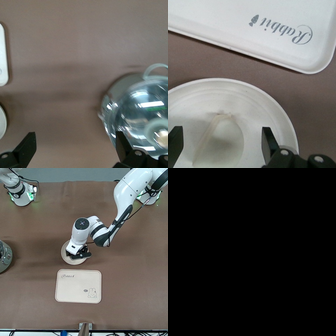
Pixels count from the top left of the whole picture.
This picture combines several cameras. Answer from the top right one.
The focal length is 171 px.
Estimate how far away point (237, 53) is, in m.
0.206
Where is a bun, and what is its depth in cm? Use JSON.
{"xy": [221, 137], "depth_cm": 16.0}
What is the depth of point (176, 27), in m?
0.189
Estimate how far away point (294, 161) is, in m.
0.106
